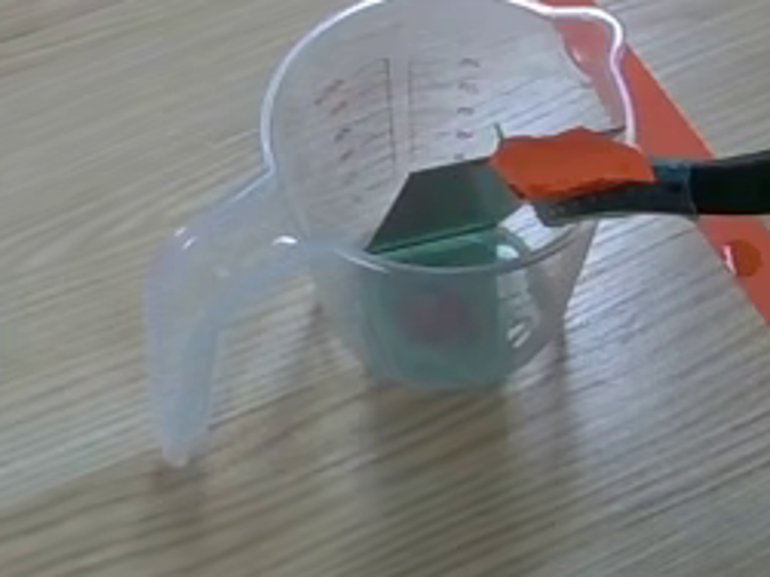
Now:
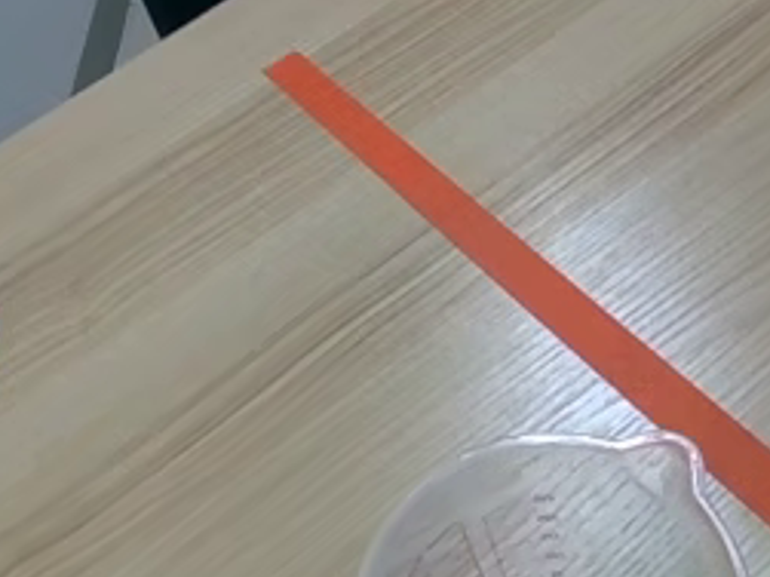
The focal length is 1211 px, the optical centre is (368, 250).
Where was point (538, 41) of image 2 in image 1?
out of view
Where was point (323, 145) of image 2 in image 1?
out of view
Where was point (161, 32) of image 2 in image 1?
out of view
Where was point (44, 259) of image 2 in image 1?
out of view
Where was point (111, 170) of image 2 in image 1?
out of view
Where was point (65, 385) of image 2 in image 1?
out of view
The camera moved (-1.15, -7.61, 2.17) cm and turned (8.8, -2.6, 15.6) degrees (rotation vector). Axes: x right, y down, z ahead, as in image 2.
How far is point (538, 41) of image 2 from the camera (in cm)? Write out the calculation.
Same point in image 1: out of view, so can't triangulate
Depth by eye ~ 53.8 cm
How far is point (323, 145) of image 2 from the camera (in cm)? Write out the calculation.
Same point in image 1: out of view, so can't triangulate
Depth by eye ~ 52.9 cm
